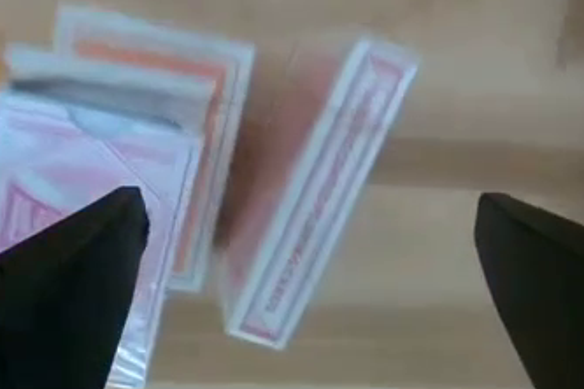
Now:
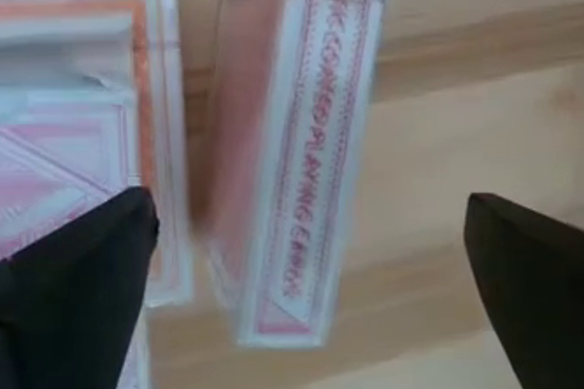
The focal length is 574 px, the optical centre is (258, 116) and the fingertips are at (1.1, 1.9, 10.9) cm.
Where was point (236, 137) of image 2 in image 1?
[265, 184]
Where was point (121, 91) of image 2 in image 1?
[194, 138]
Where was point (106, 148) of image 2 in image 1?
[174, 173]
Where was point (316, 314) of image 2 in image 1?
[284, 328]
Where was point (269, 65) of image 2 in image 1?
[298, 151]
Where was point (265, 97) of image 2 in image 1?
[290, 170]
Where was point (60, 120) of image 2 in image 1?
[149, 146]
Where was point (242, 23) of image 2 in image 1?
[291, 108]
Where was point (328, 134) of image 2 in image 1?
[325, 212]
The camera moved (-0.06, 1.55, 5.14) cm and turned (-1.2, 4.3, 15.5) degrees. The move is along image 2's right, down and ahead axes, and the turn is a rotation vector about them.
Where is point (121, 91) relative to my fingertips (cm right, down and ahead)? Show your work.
In image 1: (194, 138)
Lens distortion: small
Corrected for the turn = (194, 138) rotated by (1.2, -4.3, -15.5) degrees = (157, 149)
Shift in y = 149 - 91 = 58 px
Pixels from centre = 149 - 116 = 33 px
Depth = (focal length · move down - pixels from centre · move ahead) / shift = (574 · 1.55 - 33 · 5.14) / 58 = (889.7 - 169.62) / 58 = 720.08 / 58 = 12.4 cm
Right of the camera = (x - centre x) · depth / focal length = (121 - 258) · 12.4 / 574 = -3.0 cm
Down from the camera = (y - centre y) · depth / focal length = (91 - 116) · 12.4 / 574 = -0.5 cm
Offset = (right, down, depth) - fingertips = (-3.0, -0.5, 12.4) - (1.1, 1.9, 10.9) = (-4.1, -2.4, 1.5) cm
Would the fingertips close on that exact spot? no
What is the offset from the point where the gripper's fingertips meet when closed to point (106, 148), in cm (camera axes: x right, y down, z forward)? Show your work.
In image 1: (174, 173)
Lens distortion: small
Corrected for the turn = (174, 173) rotated by (1.2, -4.3, -15.5) degrees = (147, 188)
Shift in x = 147 - 106 = 41 px
Pixels from centre = 147 - 258 = -111 px
Depth = (focal length · move right - pixels from centre · move ahead) / shift = (574 · (-0.06) - (-111) · 5.14) / 41 = (-34.44 - (-570.54)) / 41 = 536.1 / 41 = 13.1 cm
Right of the camera = (x - centre x) · depth / focal length = (106 - 258) · 13.1 / 574 = -3.5 cm
Down from the camera = (y - centre y) · depth / focal length = (148 - 116) · 13.1 / 574 = 0.7 cm
Offset = (right, down, depth) - fingertips = (-3.5, 0.7, 13.1) - (1.1, 1.9, 10.9) = (-4.6, -1.2, 2.2) cm
Would the fingertips close on that exact spot? no
